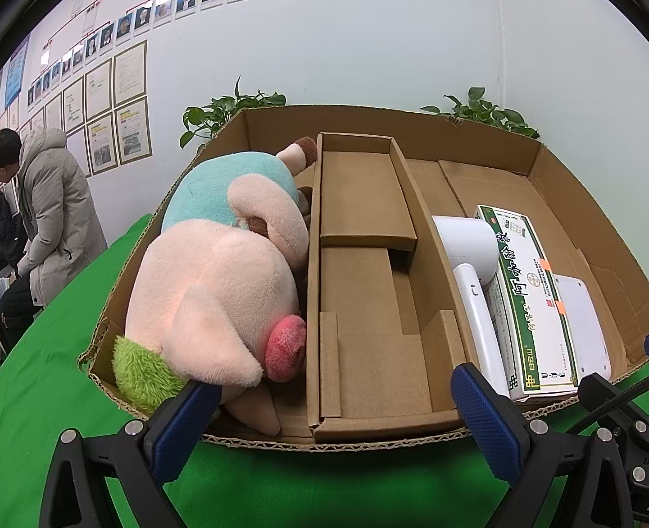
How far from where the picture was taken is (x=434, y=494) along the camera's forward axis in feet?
0.403

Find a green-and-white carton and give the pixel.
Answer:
(528, 299)

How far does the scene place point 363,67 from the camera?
897mm

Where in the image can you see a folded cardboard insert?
(371,290)

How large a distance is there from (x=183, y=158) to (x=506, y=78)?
151.1cm

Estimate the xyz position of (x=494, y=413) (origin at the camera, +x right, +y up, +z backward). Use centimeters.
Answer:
(5.3, -4.6, -6.5)

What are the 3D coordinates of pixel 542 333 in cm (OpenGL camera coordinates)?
(15.5, -4.6, -14.8)

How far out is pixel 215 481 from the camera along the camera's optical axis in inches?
5.34

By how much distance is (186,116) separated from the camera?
0.778 m

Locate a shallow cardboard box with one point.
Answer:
(380, 123)

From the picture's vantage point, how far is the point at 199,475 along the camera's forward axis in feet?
0.451

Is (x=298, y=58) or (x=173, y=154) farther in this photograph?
(x=173, y=154)

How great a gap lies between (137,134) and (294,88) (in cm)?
81.6

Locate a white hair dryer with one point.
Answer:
[470, 267]

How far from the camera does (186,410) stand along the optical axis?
75mm

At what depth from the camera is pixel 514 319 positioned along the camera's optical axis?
6.16 inches

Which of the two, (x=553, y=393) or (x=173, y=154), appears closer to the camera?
(x=553, y=393)

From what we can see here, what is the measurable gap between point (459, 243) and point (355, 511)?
0.650 ft

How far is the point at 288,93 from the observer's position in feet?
3.187

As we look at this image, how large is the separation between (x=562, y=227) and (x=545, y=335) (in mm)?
246

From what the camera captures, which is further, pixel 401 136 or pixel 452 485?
pixel 401 136
